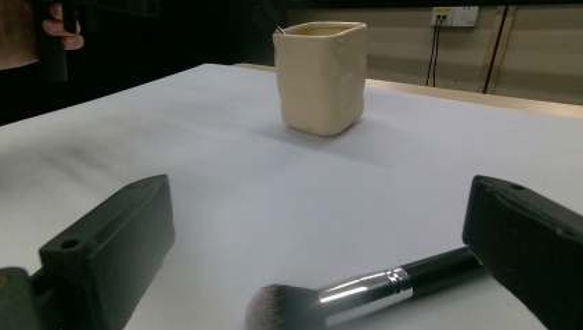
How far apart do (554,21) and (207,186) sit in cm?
142.5

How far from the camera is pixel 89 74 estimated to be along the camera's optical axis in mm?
871

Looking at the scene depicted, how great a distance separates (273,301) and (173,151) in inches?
9.78

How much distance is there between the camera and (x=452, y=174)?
0.862 feet

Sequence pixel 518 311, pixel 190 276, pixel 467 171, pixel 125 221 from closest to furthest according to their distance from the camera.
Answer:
pixel 125 221 → pixel 518 311 → pixel 190 276 → pixel 467 171

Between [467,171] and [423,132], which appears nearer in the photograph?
[467,171]

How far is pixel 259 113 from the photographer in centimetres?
41.9

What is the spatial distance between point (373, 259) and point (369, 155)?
129 mm

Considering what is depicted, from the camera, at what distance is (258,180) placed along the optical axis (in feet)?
0.921

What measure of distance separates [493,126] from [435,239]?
0.647ft

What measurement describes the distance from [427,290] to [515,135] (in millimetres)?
235

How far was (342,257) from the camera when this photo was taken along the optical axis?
0.198m

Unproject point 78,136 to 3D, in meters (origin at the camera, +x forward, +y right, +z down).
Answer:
(0.408, -0.292, -0.039)

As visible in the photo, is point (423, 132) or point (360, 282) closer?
point (360, 282)

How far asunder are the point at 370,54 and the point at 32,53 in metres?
1.466

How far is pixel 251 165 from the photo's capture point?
0.304 m

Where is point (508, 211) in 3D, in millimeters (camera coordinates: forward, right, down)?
(73, 53, 11)

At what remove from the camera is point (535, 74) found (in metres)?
1.196

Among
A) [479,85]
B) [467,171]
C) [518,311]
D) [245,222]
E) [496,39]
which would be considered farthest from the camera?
[479,85]

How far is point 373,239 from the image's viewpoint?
208mm

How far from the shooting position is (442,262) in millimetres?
170

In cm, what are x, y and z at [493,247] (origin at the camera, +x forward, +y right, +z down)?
(7.8, 5.3, 2.2)

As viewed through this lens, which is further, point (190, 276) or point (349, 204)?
point (349, 204)
